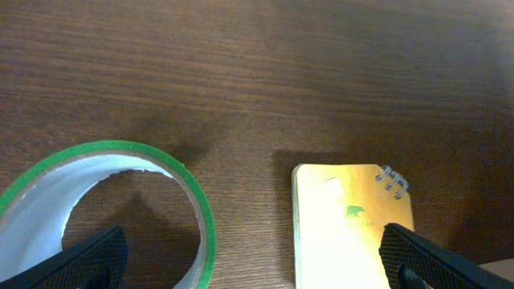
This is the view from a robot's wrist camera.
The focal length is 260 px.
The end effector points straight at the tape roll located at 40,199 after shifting 10 centimeters to the left and 0 centimeters up.
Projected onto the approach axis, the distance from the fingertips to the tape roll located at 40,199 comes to 2 centimeters.
